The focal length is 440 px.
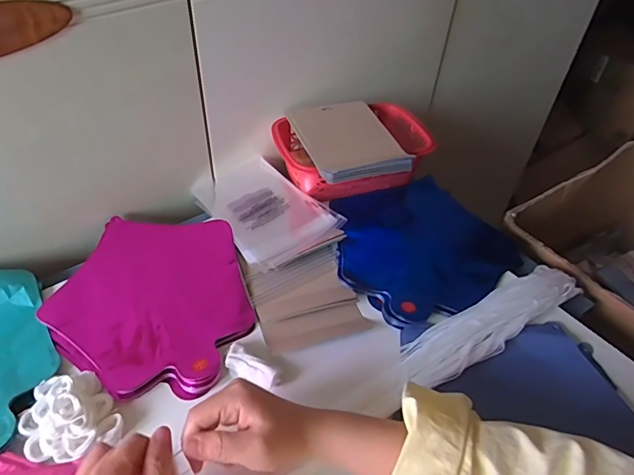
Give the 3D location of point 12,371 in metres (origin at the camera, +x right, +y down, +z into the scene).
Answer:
(-0.309, 0.136, 0.425)

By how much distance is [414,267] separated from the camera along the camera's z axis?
56.4cm

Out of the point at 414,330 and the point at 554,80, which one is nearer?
the point at 414,330

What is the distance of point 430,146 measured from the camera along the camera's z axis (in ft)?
2.116

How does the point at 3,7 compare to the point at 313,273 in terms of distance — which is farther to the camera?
the point at 313,273

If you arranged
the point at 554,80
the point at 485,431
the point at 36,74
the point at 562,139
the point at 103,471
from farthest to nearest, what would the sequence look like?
1. the point at 562,139
2. the point at 554,80
3. the point at 36,74
4. the point at 485,431
5. the point at 103,471

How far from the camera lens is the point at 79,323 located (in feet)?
1.559

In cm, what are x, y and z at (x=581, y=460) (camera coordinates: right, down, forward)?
(18.0, 15.2, 33.8)

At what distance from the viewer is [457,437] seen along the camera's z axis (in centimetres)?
33.6

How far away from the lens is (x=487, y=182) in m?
1.275

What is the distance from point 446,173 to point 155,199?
89.4 cm

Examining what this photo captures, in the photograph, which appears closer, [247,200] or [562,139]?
[247,200]

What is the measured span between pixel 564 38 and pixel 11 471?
1231 millimetres

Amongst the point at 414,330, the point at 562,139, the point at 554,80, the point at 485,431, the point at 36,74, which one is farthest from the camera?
the point at 562,139

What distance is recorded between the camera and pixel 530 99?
1112 millimetres

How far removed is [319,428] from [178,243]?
0.310 m

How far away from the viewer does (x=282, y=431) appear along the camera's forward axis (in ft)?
1.095

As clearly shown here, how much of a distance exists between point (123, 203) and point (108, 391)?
1.050 ft

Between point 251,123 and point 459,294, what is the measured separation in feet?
1.287

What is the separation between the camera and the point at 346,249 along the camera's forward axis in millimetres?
580

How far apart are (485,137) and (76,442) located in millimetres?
1097

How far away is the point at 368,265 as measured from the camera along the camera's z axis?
55.6cm

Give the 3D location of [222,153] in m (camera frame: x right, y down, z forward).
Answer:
(-0.155, -0.137, 0.703)
